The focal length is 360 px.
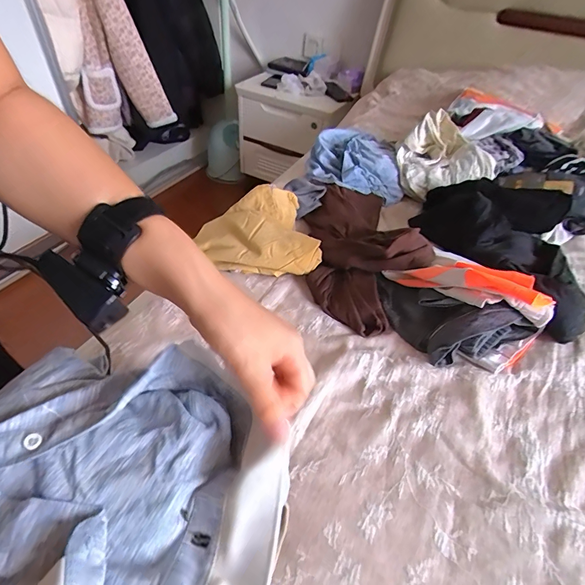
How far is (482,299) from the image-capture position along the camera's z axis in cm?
46.1

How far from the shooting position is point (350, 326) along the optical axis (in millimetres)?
511

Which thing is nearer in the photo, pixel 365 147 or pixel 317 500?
pixel 317 500

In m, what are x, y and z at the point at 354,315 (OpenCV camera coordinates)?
(0.087, 0.032, 0.508)

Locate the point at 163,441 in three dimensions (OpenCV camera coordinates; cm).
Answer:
(-9.5, 11.0, 26.8)

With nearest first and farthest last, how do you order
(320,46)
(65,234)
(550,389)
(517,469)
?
(65,234)
(517,469)
(550,389)
(320,46)

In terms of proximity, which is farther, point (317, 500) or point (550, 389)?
point (550, 389)

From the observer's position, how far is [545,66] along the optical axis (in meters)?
1.002

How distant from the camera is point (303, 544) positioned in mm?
337

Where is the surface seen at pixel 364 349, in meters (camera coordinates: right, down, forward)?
(0.095, 0.076, 0.480)

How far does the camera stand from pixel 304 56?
5.340ft

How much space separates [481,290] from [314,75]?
4.392 ft

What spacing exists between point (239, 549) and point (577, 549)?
32.3 centimetres

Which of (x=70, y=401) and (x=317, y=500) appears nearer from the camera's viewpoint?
(x=70, y=401)

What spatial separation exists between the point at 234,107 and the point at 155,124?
1.317 ft

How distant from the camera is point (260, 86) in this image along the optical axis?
151.0cm

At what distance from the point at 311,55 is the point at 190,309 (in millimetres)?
1728

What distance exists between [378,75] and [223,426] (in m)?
1.616

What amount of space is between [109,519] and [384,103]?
121.5 centimetres

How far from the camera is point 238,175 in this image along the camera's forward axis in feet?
5.634

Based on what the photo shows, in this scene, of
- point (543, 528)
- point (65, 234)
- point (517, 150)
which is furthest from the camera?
point (517, 150)

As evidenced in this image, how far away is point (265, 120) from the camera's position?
152.4cm

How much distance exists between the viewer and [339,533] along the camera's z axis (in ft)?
1.124
